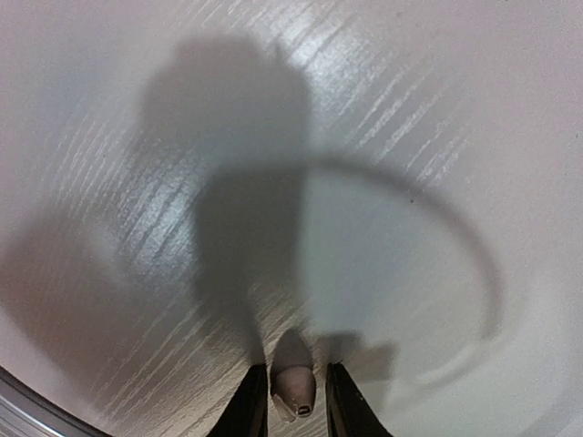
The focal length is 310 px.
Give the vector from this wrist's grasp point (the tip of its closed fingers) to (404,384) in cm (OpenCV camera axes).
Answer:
(4.2, 1.3, 1.1)

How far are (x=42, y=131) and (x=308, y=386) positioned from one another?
4.21 inches

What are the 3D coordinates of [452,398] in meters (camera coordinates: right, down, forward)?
(0.074, 0.084, 0.115)

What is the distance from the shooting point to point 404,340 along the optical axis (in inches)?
3.70

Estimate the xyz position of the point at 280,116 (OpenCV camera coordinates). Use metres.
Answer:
(-0.003, -0.022, 0.065)

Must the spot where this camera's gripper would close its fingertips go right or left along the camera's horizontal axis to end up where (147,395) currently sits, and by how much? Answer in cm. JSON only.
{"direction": "left", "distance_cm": 5.7}

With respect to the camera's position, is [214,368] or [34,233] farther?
[214,368]

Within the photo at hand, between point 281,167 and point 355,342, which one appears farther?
point 355,342

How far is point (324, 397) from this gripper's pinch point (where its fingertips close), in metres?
0.02

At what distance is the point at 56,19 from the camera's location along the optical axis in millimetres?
50

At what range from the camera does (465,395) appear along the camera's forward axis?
0.12 meters

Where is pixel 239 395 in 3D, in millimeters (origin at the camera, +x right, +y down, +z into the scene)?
(-14, 47, 72)

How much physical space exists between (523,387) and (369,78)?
0.598 feet

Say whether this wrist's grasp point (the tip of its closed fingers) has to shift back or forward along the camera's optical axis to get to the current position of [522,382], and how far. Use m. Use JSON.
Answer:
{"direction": "forward", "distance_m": 0.029}

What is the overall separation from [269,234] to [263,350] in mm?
40

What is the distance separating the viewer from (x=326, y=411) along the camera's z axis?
9.6cm

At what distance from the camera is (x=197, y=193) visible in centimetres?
7.0

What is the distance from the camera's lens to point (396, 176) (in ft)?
0.24

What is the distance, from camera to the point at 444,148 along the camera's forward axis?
7.1 centimetres

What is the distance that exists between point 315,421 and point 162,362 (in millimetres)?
66

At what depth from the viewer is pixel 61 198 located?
67 mm

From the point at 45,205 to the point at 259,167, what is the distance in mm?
62

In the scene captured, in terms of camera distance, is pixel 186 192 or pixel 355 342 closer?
pixel 186 192

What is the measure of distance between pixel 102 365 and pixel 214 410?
4.6 cm

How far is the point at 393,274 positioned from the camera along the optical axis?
0.08 meters
